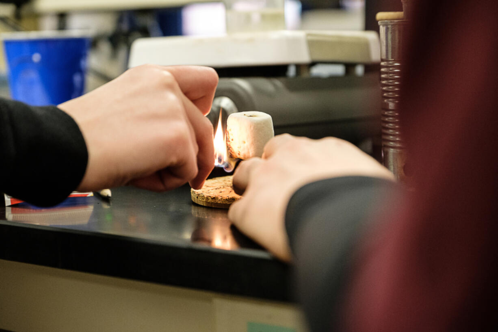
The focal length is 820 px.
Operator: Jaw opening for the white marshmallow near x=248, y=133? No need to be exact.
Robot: 1 inch.
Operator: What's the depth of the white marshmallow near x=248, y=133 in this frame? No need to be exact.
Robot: 18 inches.
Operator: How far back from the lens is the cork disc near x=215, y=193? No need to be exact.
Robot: 18 inches.
